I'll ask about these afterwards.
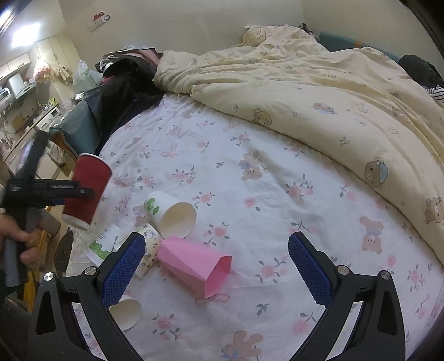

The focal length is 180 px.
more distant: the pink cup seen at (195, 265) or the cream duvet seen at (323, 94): The cream duvet
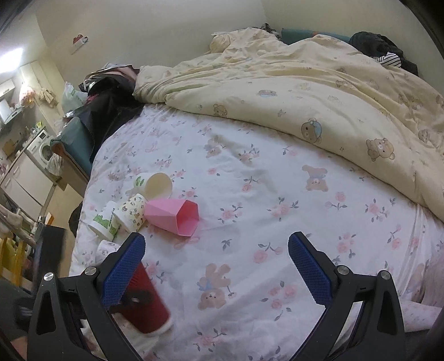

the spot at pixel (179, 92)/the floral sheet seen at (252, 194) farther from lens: The spot at pixel (179, 92)
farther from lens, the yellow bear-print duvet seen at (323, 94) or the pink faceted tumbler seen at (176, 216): The yellow bear-print duvet
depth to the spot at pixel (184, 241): 30 cm
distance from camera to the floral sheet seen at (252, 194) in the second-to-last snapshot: 32 cm
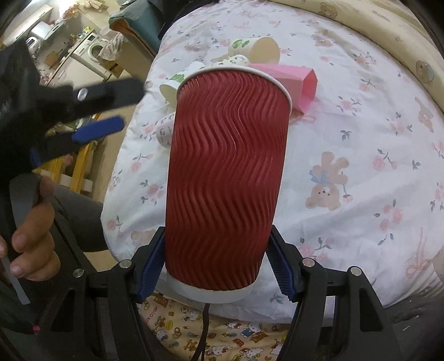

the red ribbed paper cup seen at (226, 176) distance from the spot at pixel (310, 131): 19 cm
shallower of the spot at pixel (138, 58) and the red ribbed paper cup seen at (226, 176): The red ribbed paper cup seen at (226, 176)
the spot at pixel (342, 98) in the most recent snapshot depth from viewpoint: 21 cm
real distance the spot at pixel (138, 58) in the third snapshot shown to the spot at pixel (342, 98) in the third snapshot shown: 91 cm
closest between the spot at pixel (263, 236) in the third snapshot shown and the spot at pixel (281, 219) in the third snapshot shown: The spot at pixel (263, 236) in the third snapshot shown
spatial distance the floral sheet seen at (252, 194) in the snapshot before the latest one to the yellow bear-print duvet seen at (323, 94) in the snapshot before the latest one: 34 cm
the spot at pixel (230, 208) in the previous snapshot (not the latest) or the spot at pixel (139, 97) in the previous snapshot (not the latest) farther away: The spot at pixel (139, 97) in the previous snapshot (not the latest)
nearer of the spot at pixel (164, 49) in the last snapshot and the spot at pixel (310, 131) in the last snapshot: The spot at pixel (310, 131) in the last snapshot
